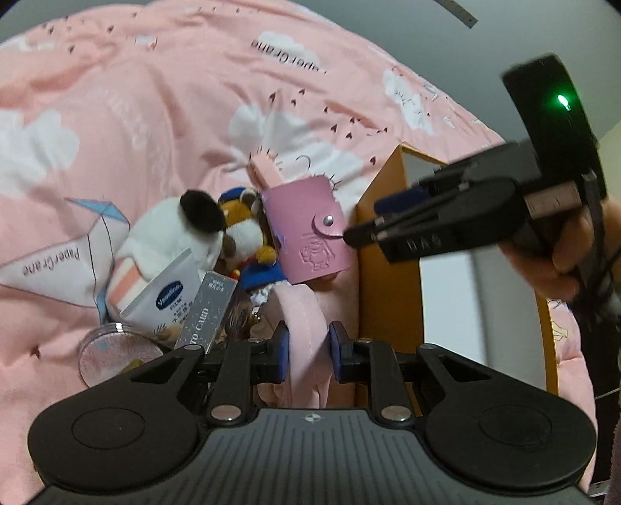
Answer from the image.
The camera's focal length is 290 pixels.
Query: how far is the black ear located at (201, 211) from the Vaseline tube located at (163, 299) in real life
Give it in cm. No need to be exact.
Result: 7 centimetres
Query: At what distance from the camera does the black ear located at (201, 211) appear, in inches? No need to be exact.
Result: 8 inches
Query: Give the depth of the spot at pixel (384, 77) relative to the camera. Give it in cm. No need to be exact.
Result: 64 centimetres
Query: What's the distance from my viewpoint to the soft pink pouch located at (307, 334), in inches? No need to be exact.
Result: 5 inches
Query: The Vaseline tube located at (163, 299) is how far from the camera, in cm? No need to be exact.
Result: 16 centimetres
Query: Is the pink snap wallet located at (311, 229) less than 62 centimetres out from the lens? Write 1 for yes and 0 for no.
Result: 1
